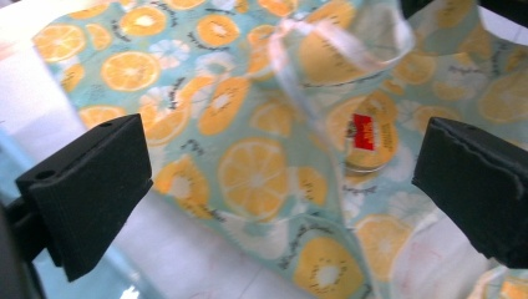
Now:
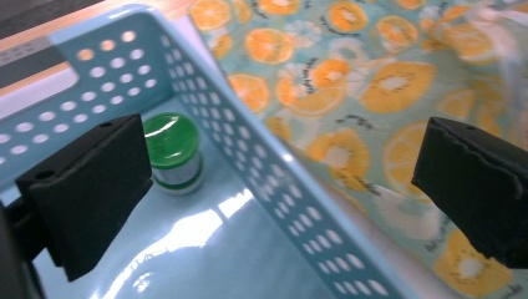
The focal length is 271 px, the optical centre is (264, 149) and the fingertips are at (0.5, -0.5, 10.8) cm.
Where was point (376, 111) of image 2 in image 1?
[206, 133]
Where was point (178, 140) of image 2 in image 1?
out of view
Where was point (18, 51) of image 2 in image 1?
out of view
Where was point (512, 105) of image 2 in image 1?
[306, 115]
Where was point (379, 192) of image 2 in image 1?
[223, 218]
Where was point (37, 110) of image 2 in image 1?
out of view
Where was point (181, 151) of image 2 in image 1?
out of view
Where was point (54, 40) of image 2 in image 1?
out of view
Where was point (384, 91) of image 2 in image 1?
[213, 111]
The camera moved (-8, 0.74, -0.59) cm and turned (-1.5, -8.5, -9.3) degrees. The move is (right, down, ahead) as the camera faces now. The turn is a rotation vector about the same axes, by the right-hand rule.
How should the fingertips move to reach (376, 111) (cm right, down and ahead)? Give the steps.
In image 1: (206, 133)
Lens distortion: small
With the camera's turn undone = (206, 133) rotated by (1.5, 8.5, 9.3) degrees = (251, 120)
Parallax in x = 251 - 376 = -125 px
Pixels from centre = 251 - 264 = -13 px
Depth = (focal length · move right - pixels from centre · move ahead) / parallax = (271 · (-8) - (-13) · (-0.59)) / (-125) = (-2168 - 7.67) / (-125) = -2175.67 / (-125) = 17.4 cm
Right of the camera = (x - centre x) · depth / focal length = (376 - 264) · 17.4 / 271 = 7.2 cm
Down from the camera = (y - centre y) · depth / focal length = (111 - 149) · 17.4 / 271 = -2.4 cm
Offset = (right, down, depth) - fingertips = (7.2, -2.4, 17.4) - (0.5, -0.5, 10.8) = (6.7, -1.9, 6.6) cm
Would the fingertips close on that exact spot? no
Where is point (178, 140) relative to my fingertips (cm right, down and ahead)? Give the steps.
In image 1: out of view, so can't triangulate
Depth ≈ 16.8 cm
Right of the camera = (x - centre x) · depth / focal length = (178 - 264) · 16.8 / 271 = -5.3 cm
Down from the camera = (y - centre y) · depth / focal length = (140 - 149) · 16.8 / 271 = -0.6 cm
Offset = (right, down, depth) - fingertips = (-5.3, -0.6, 16.8) - (0.5, -0.5, 10.8) = (-5.8, -0.1, 6.0) cm
Would the fingertips close on that exact spot? no
